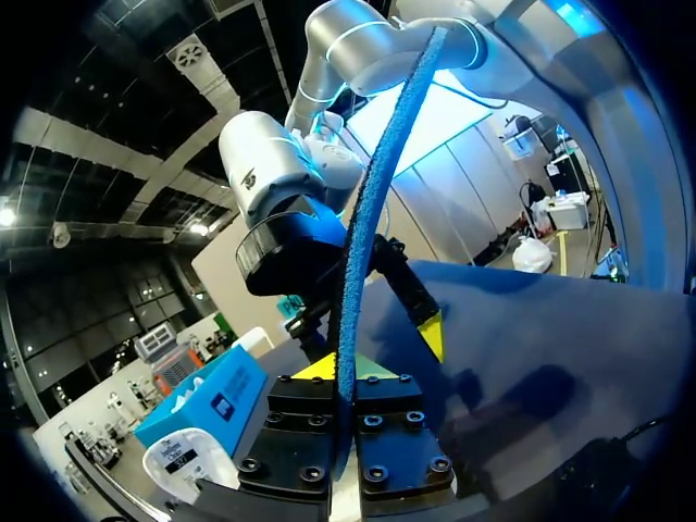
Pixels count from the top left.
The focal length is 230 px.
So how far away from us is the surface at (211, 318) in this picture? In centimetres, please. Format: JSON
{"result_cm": 584.9}
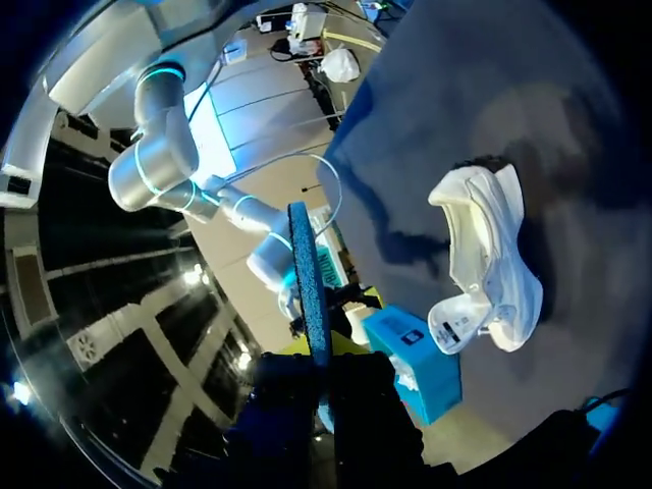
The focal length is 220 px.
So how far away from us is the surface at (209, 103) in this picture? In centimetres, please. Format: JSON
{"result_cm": 128.8}
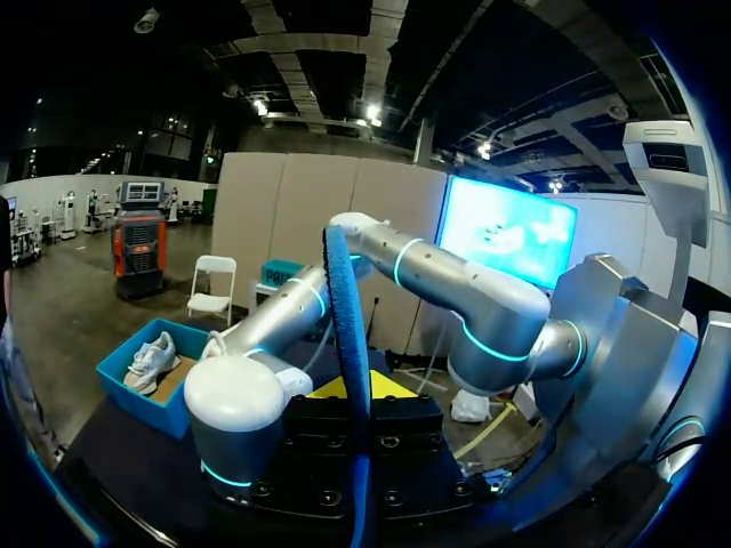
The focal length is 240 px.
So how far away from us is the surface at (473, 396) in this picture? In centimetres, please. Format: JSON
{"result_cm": 164.7}
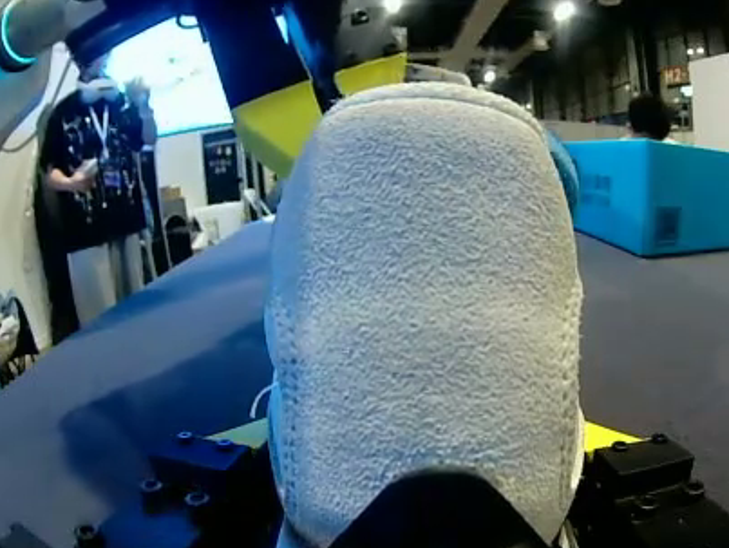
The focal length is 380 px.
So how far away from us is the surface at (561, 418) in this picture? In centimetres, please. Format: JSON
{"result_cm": 6.0}
